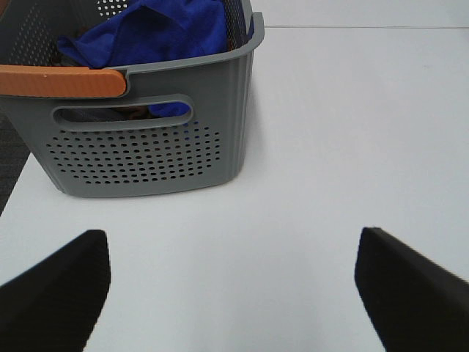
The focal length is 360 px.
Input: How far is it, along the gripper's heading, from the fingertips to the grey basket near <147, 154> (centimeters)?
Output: Roughly 24 centimeters ahead of the tips.
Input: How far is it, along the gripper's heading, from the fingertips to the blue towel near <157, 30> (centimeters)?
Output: Roughly 39 centimeters ahead of the tips.
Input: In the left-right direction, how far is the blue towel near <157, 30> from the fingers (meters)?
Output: About 0.09 meters left.
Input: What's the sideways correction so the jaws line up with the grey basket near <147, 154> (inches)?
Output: Best guess: 3 inches left.
